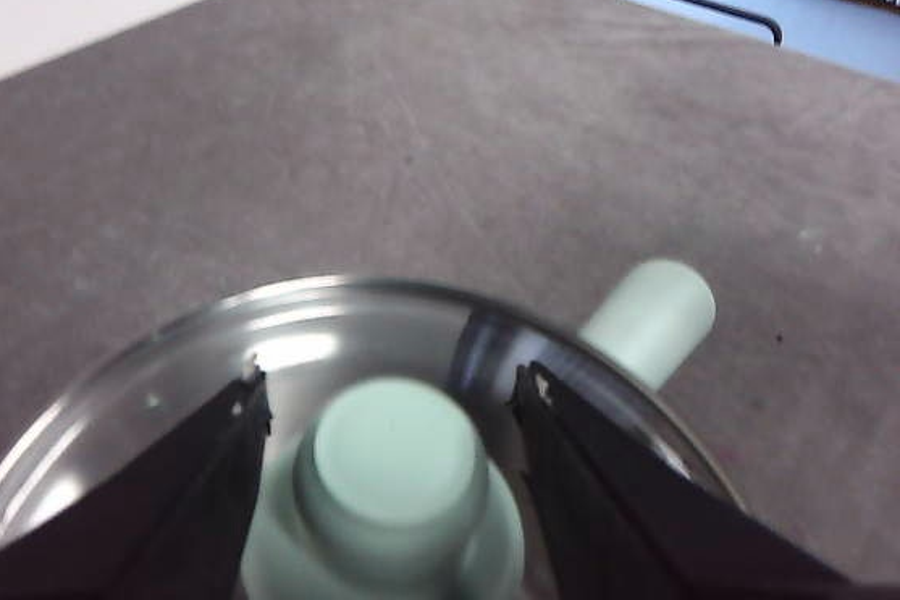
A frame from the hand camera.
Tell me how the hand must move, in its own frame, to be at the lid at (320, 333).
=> Left: 2.1 cm, down: 2.7 cm and forward: 6.6 cm.
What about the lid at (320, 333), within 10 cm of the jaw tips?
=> Yep.
